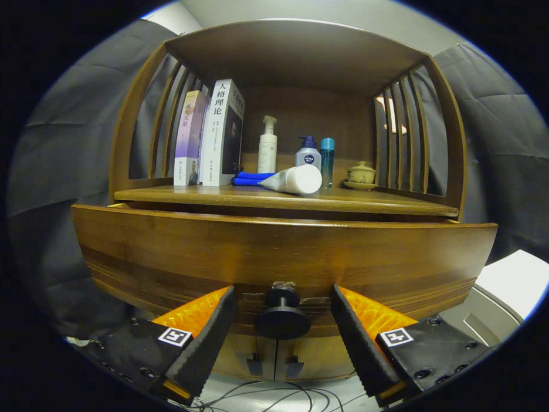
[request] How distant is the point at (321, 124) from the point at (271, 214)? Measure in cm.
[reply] About 44.2 cm.
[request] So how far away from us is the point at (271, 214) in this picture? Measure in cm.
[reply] About 21.7 cm.
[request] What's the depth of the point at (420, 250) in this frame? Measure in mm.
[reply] About 136 mm.
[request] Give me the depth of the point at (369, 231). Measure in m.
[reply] About 0.136 m.
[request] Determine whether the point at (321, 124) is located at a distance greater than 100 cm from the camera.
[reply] No.
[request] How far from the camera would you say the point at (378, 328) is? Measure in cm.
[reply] About 7.3 cm.
